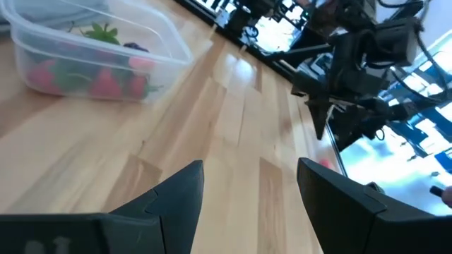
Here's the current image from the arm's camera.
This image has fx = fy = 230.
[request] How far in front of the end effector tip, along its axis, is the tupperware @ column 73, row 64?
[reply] 4.8 in more.
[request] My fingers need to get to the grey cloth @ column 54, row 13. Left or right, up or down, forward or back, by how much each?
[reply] 8.6 in to the left, 3.7 in up and 8.0 in forward in the hand's frame.
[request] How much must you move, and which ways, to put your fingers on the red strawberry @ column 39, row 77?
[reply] Approximately 7.3 in to the left, 1.1 in up and 4.6 in forward.
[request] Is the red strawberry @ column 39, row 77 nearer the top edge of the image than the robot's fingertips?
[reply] Yes.
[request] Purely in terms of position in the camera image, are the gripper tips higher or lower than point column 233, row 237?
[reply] The gripper tips are higher in the camera image.
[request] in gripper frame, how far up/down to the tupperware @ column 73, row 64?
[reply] The up/down offset of the tupperware @ column 73, row 64 from the tool axis, in the tool frame, is 1.6 in up.
